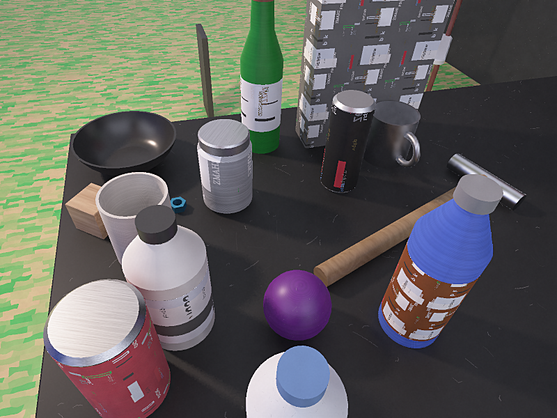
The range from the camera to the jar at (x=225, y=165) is 44.4cm.
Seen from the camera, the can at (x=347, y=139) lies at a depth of 47.9cm.
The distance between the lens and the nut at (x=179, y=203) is 51.3cm.
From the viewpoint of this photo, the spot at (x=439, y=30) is 53.9cm away.
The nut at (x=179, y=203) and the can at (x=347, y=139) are 23.3cm apart.
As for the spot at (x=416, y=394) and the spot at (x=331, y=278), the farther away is the spot at (x=331, y=278).
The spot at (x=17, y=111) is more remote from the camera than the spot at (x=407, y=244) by 199.0cm.
